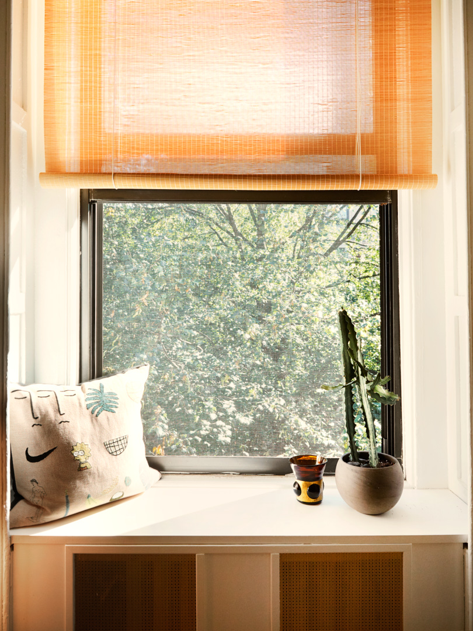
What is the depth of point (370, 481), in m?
1.239
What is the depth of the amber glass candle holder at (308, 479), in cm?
133.2
